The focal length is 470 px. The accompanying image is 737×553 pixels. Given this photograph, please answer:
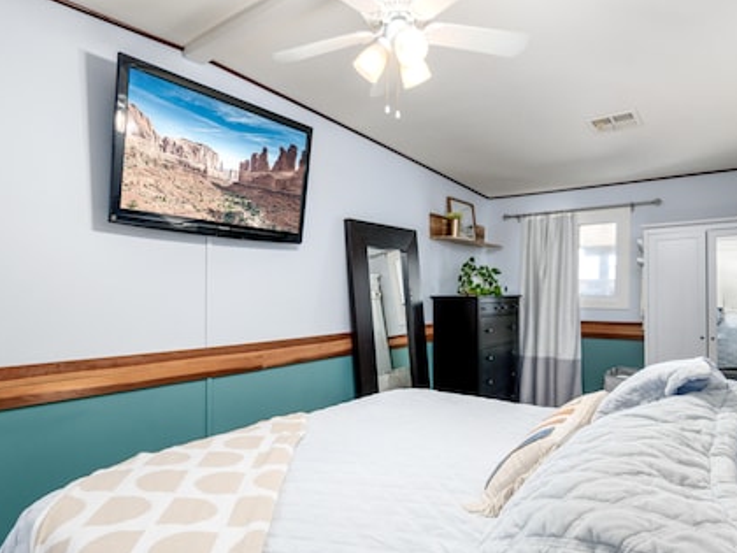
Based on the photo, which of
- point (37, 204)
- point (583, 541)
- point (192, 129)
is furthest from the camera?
point (192, 129)

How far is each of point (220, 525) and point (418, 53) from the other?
5.09ft

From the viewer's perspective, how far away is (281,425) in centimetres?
177

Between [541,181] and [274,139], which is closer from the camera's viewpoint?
[274,139]

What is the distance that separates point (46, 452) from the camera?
5.78 feet

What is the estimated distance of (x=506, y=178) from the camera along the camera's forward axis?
4526mm

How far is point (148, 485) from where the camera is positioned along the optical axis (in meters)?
1.20

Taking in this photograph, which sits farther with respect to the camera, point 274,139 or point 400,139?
point 400,139

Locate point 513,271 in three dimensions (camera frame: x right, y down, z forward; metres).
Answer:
(1.58, -0.05, 5.21)

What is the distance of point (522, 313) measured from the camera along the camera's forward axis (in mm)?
4876

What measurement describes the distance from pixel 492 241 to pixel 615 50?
3.17m

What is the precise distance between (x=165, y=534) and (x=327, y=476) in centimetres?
49

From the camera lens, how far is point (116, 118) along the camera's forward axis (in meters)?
1.92

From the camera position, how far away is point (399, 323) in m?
3.63

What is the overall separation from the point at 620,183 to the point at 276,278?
12.0 ft

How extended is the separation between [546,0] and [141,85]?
168 centimetres

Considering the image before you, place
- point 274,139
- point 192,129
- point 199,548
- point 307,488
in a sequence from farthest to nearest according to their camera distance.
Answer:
point 274,139 > point 192,129 > point 307,488 > point 199,548

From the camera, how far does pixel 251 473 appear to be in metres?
1.32

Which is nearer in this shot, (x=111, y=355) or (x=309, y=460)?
(x=309, y=460)

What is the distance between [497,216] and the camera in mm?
5332

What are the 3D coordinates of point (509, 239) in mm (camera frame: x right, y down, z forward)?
(1549, -396, 5253)

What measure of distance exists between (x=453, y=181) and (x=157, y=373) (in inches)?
134

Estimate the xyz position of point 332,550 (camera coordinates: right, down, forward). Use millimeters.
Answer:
(-78, 583, 983)
